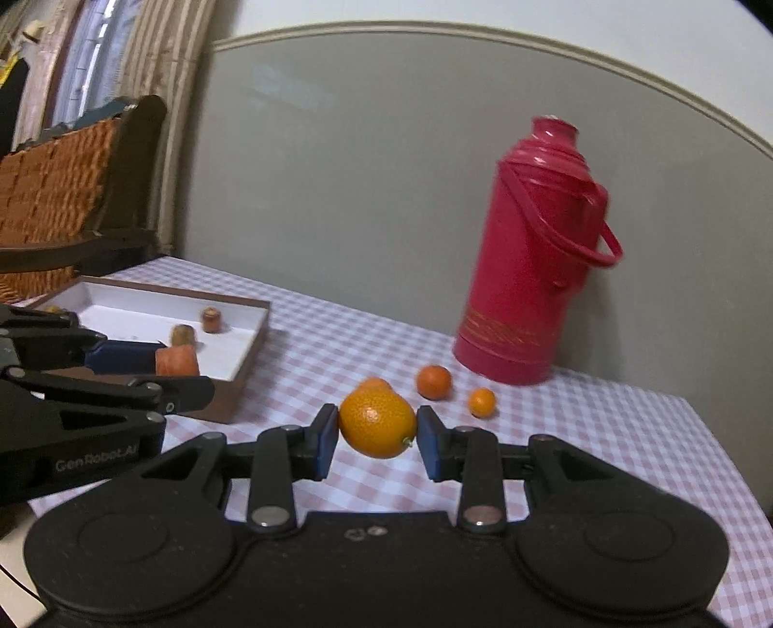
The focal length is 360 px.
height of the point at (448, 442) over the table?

14.7 centimeters

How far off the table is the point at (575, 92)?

47.0 centimeters

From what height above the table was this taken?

21.2 centimeters

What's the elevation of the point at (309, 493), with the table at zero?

0.0 centimeters

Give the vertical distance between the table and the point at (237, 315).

2.2 centimeters

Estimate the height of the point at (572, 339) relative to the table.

4.3 centimeters

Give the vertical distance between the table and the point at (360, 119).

34.2 centimeters

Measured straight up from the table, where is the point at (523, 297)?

12.0 centimeters

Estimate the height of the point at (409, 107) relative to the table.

37.4 centimeters

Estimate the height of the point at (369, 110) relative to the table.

36.1 centimeters

